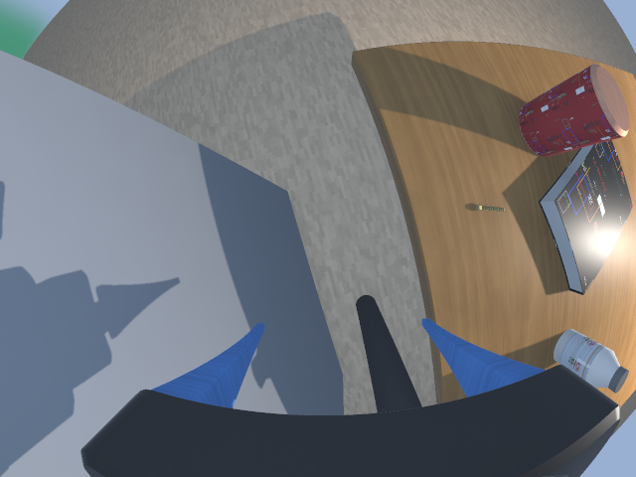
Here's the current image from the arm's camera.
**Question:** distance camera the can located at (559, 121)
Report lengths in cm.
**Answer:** 13.4

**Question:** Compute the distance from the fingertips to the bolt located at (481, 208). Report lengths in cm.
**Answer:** 17.4

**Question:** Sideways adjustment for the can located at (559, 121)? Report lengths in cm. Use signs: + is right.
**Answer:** +20.3

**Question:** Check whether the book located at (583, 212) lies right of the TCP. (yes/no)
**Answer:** yes

